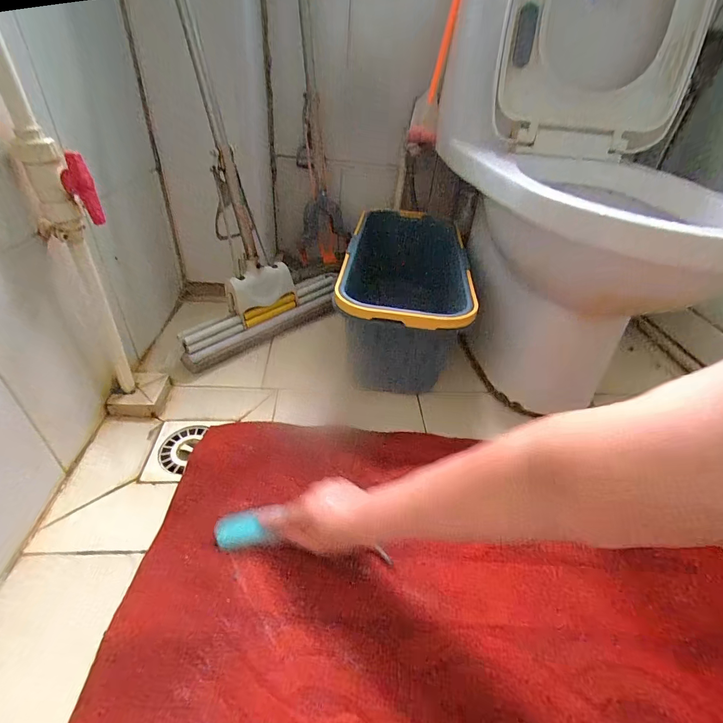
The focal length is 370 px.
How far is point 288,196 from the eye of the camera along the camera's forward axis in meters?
0.96

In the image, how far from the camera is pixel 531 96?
739 mm

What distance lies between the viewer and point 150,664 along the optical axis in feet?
1.24

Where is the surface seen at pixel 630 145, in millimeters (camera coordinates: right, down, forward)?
(491, -396, 672)

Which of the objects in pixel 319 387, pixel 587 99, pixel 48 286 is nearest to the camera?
pixel 48 286

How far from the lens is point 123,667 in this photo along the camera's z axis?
1.217ft

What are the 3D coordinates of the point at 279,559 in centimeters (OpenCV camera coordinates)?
(-10.0, 24.1, 45.7)

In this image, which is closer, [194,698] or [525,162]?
[194,698]

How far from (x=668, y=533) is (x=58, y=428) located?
2.242 feet

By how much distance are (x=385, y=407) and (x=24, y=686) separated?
2.493 feet

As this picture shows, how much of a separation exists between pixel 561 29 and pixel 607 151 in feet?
0.71

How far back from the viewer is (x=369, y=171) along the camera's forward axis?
40.76 inches

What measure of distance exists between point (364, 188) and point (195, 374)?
2.596 feet

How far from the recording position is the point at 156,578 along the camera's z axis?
0.44m

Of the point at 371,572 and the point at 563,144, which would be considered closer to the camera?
the point at 371,572

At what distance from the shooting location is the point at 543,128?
663 mm

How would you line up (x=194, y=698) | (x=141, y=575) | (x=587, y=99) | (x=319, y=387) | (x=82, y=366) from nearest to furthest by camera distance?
(x=194, y=698), (x=141, y=575), (x=82, y=366), (x=587, y=99), (x=319, y=387)

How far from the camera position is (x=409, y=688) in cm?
38.4

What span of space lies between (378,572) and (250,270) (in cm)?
57.5

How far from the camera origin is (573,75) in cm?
75.1

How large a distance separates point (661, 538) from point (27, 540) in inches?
26.17

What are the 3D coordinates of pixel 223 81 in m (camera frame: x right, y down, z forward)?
(-0.276, -0.559, 0.735)

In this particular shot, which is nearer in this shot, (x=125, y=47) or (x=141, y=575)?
(x=141, y=575)
